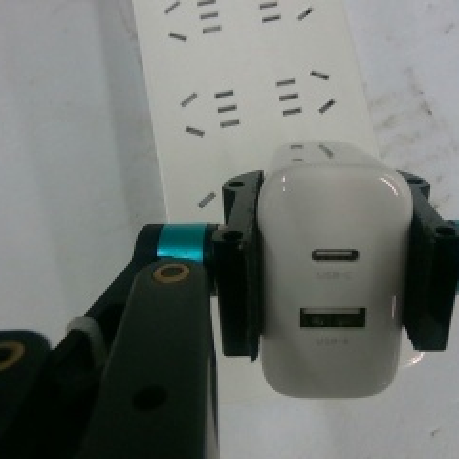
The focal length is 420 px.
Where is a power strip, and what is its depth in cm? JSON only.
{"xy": [253, 81], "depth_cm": 16.9}
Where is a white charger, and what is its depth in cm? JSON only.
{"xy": [335, 201], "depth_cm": 9.0}
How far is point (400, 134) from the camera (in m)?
0.197
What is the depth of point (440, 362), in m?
0.182
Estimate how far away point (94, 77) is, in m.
0.199
